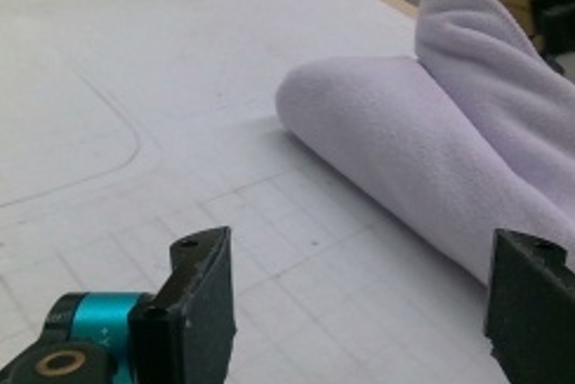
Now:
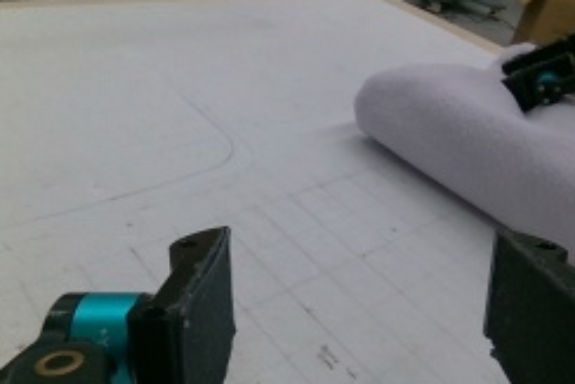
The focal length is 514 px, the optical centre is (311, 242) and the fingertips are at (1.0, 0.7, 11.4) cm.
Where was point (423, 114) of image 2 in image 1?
[351, 109]
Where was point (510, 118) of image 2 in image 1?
[445, 115]
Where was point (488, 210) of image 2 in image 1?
[412, 223]
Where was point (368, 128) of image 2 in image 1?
[291, 125]
